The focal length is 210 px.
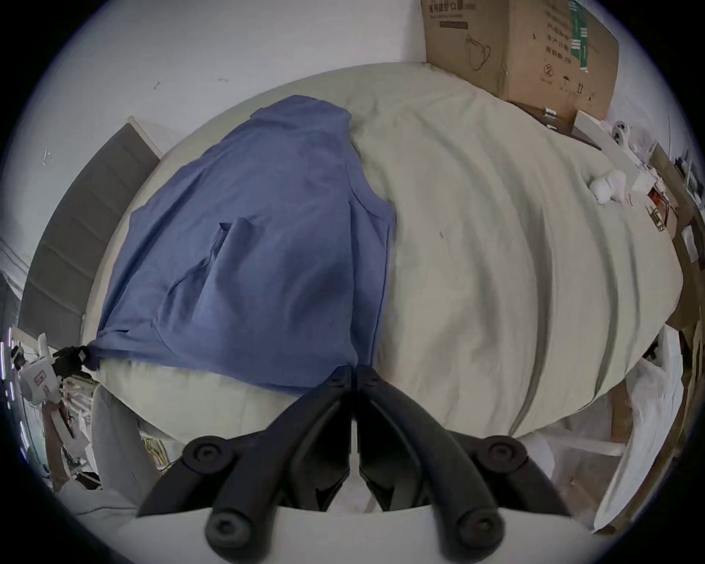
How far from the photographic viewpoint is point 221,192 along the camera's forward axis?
0.259 m

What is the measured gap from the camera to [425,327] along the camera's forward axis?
13.7cm

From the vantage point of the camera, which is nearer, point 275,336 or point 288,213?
point 275,336

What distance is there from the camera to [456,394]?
0.393 ft

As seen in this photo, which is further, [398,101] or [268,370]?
[398,101]

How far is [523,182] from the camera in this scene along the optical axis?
0.562 ft

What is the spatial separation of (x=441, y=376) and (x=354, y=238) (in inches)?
5.02

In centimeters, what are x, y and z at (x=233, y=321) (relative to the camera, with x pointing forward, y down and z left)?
(16.2, 3.4, 10.4)

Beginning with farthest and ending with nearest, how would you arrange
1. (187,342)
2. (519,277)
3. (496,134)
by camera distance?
(496,134), (187,342), (519,277)

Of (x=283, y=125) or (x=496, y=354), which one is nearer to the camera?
(x=496, y=354)

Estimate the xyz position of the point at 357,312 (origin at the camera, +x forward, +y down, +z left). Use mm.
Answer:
(153, 22, -4)

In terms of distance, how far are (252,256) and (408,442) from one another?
0.626 feet

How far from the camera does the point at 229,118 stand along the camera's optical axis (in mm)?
525

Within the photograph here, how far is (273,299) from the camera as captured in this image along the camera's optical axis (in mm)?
167

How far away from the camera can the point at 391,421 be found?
0.061m

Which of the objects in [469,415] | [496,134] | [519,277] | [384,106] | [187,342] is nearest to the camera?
[469,415]

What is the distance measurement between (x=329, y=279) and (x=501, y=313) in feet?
0.443

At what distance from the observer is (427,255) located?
0.510 feet

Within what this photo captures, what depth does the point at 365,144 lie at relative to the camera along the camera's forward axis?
0.228m

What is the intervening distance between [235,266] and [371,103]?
14.71 inches

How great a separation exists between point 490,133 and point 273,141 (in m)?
0.360

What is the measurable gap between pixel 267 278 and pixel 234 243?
0.057 m

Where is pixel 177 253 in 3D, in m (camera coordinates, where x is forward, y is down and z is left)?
(0.226, -0.041, 0.247)
